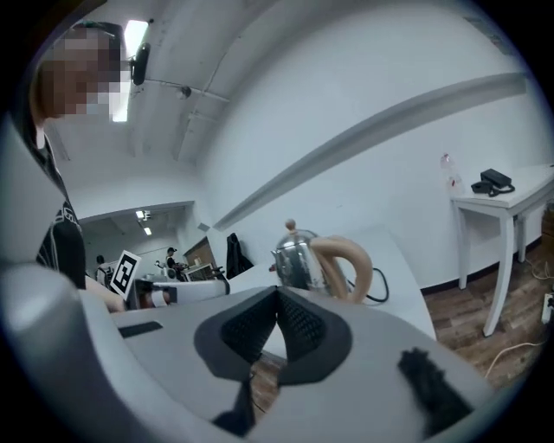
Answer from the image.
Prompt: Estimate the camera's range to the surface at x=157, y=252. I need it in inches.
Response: 167.7 inches

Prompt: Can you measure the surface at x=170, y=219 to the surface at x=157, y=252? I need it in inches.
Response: 58.8 inches

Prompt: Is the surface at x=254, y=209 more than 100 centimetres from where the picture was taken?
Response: yes

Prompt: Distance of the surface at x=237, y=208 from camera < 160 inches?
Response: yes

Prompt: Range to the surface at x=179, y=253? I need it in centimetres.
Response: 517.7 centimetres

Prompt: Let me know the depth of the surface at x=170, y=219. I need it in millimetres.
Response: 4627 millimetres

